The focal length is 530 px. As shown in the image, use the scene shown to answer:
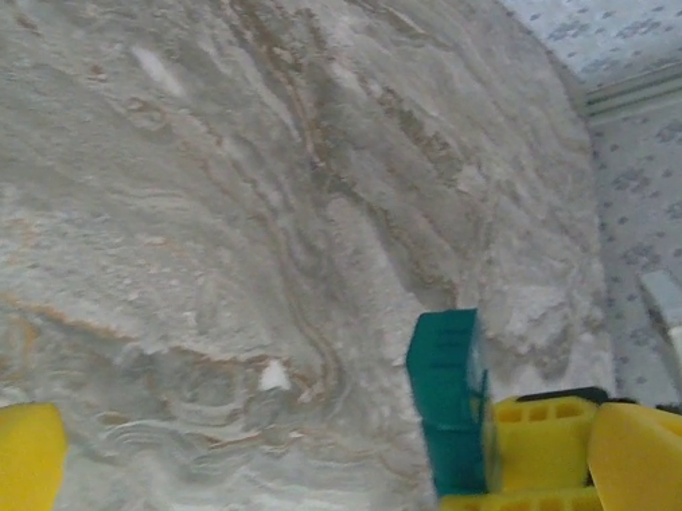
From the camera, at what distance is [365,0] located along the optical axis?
1.359ft

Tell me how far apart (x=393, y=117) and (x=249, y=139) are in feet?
0.50

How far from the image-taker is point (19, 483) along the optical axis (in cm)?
8.0

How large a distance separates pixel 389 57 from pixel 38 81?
0.28 meters

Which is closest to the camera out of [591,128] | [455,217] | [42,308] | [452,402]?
[452,402]

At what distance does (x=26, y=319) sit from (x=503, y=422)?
207mm

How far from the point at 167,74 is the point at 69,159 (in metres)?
0.07

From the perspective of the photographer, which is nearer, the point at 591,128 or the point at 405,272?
the point at 405,272

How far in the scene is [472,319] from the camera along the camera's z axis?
19.3 cm

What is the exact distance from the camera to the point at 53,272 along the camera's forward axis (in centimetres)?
22.2

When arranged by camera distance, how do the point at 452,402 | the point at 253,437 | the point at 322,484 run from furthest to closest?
the point at 322,484
the point at 253,437
the point at 452,402

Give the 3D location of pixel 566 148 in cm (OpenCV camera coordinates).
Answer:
(29.9, -14.2, 70.4)

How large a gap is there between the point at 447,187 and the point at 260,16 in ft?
0.73

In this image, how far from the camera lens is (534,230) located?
593 millimetres

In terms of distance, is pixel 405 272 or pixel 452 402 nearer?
pixel 452 402

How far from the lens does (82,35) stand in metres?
0.24

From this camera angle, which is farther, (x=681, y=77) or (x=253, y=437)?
(x=681, y=77)

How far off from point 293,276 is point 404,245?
0.390ft

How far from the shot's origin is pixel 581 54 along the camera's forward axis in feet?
2.37

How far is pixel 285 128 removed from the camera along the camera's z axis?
0.33 m

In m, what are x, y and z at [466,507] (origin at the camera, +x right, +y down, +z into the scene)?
(0.045, 0.090, 0.193)

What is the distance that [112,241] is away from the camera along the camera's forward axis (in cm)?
24.3

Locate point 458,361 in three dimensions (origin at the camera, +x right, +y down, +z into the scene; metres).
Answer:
(0.038, 0.034, 0.176)
